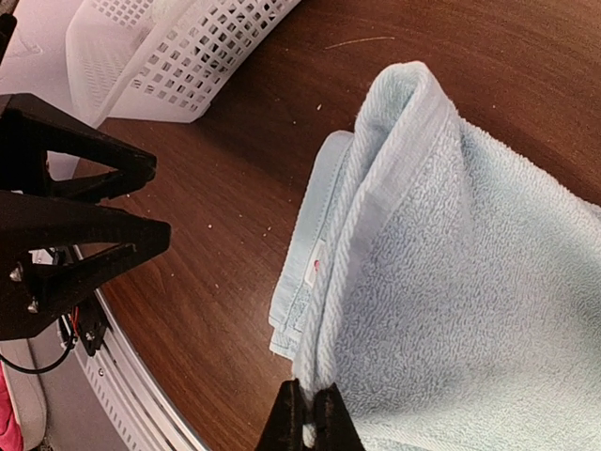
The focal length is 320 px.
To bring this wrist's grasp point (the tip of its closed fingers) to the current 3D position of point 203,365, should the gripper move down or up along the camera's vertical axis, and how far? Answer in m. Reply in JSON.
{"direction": "down", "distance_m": 0.063}

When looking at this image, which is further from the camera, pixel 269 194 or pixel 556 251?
pixel 269 194

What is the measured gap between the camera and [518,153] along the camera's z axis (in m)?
0.153

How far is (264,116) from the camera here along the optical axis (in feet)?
0.792

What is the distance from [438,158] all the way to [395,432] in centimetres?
12.7

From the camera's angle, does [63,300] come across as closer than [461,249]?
Yes

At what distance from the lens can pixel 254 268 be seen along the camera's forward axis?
0.226 metres

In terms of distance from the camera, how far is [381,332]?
12.6cm

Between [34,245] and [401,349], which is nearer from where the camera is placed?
[34,245]

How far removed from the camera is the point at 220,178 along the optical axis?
0.254 metres

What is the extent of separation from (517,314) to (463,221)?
0.178 feet

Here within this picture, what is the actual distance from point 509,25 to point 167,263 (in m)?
0.338

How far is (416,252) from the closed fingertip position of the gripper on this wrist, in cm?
6.7

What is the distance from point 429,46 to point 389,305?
6.90 inches

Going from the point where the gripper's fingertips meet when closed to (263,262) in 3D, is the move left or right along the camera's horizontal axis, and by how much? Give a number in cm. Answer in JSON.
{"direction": "left", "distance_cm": 3.1}

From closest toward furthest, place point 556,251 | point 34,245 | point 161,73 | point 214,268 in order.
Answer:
1. point 34,245
2. point 556,251
3. point 161,73
4. point 214,268

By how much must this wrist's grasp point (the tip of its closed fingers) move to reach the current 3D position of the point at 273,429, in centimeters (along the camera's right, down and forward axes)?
(-0.9, -0.6, -2.7)

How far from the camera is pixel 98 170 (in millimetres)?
378

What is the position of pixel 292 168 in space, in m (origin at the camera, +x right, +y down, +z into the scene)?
(-0.009, -0.039, 0.222)

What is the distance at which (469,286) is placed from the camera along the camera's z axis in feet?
0.416

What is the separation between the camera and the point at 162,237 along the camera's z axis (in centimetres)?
11.6

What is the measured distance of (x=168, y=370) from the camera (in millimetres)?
257

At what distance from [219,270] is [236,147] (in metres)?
0.100

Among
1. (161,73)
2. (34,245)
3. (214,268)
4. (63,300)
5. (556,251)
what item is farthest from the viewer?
(214,268)

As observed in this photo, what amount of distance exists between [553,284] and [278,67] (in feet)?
0.808

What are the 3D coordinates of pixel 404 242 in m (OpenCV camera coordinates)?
(0.039, 0.007, 0.120)

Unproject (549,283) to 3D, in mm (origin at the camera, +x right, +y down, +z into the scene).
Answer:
(117, 28, 119)
